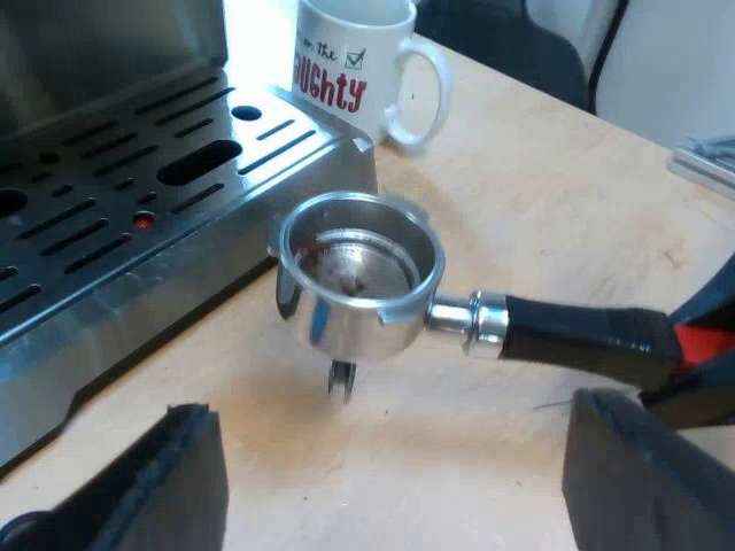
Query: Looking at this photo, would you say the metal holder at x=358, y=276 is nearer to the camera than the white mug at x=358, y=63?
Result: yes
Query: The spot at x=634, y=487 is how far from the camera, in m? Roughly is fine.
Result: Close to 0.09 m.
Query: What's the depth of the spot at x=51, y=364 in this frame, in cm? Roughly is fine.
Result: That's 28 cm.
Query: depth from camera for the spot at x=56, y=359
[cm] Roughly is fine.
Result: It's roughly 28 cm from the lens.
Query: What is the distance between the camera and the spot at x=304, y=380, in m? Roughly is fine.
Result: 0.36 m.
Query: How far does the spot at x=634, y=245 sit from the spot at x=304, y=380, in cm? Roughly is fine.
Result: My estimate is 27 cm.
